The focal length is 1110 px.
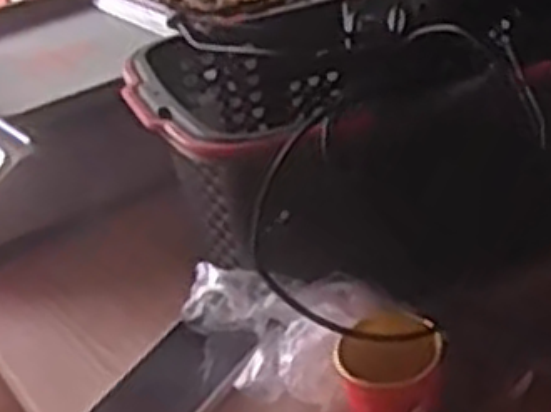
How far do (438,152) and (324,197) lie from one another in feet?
0.296

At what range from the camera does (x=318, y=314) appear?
75.1cm

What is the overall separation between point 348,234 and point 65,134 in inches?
13.45

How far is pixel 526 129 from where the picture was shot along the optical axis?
30.57 inches

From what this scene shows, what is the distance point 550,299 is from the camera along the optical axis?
779 millimetres

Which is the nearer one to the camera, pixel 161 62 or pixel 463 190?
pixel 463 190

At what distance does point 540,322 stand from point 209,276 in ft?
0.779

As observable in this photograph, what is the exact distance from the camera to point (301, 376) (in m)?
0.729

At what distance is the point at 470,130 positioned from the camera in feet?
2.597

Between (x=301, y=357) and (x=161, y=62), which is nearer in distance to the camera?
(x=301, y=357)

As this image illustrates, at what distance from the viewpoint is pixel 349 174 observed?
0.816 metres

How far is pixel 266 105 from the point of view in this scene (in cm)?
98.2

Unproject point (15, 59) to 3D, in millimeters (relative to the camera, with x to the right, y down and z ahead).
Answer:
(-272, -155, 1187)

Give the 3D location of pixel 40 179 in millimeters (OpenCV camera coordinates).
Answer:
(-216, -26, 1052)

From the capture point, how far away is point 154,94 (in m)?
0.831

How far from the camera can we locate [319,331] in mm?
744

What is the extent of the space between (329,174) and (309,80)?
0.628 ft

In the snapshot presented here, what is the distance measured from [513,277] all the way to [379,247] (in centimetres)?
9.9

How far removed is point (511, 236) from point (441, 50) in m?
0.166

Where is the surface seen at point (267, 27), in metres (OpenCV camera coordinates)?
(-0.007, -0.157, 0.969)
